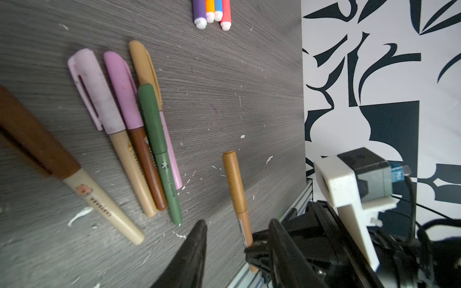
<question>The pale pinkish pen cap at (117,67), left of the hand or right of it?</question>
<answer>Left.</answer>
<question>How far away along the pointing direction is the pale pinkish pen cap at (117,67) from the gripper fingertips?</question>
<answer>77 mm.</answer>
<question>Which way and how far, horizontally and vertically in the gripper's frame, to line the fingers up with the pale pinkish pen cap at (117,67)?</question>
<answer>Left by 93 mm and up by 77 mm.</answer>
